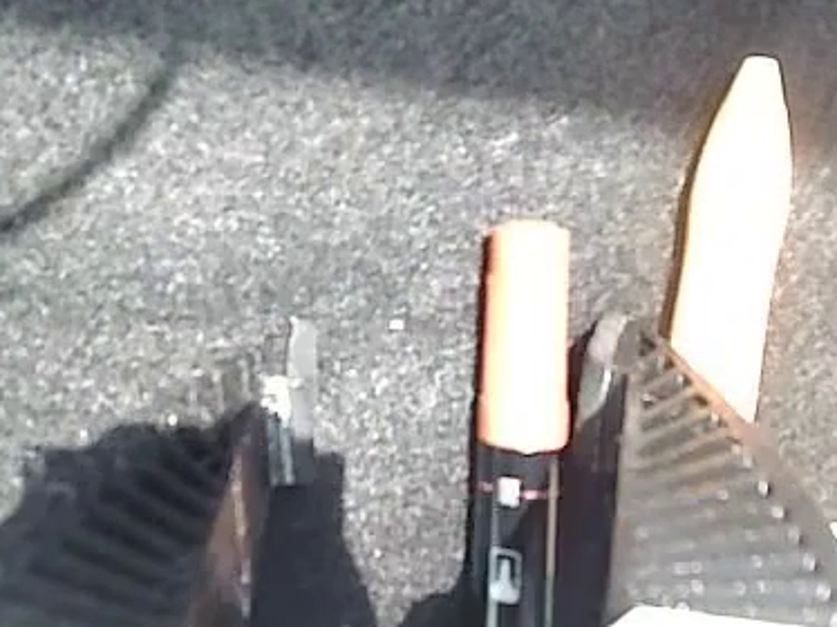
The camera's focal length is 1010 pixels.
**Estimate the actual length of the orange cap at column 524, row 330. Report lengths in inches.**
Approximately 1.1 in.

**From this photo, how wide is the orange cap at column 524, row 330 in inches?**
Approximately 0.4 in.

